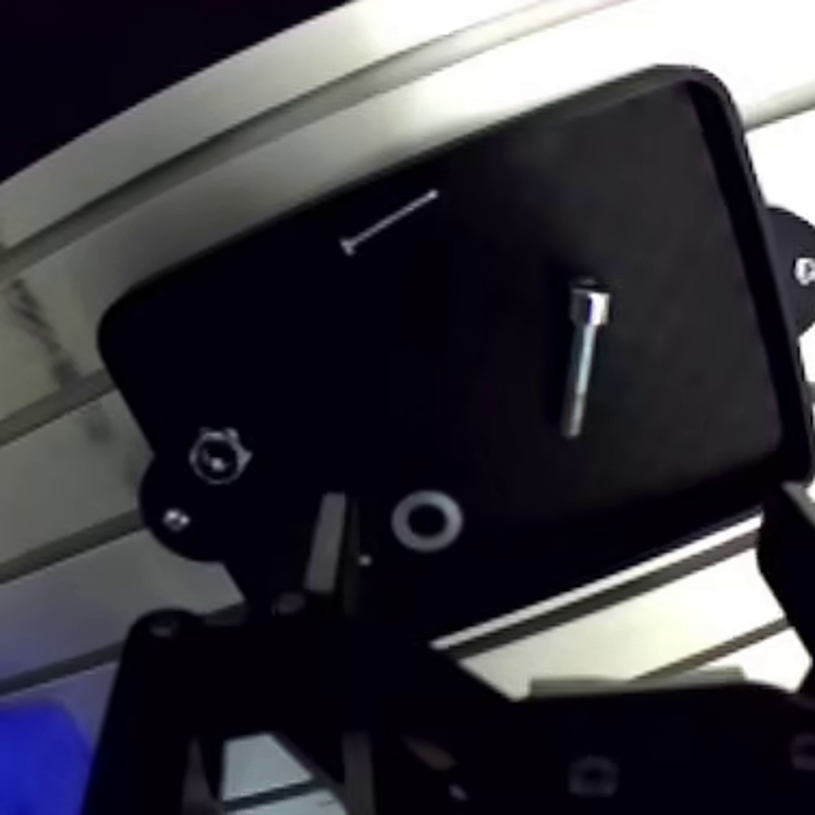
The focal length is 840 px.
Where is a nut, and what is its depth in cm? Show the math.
Position in the image: (222, 451)
Edge pixels: (193, 442), (245, 469)
Apparent size = √((245 - 193)² + (469 - 442)²) = 59 px
True size ≈ 1.9 cm
Distance = focal length × true size / apparent size = 840 × 1.9 / 59 = 27.1 cm
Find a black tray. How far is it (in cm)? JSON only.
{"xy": [677, 237], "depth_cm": 24.1}
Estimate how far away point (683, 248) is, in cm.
24.3
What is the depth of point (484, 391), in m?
0.259
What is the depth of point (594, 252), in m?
0.242
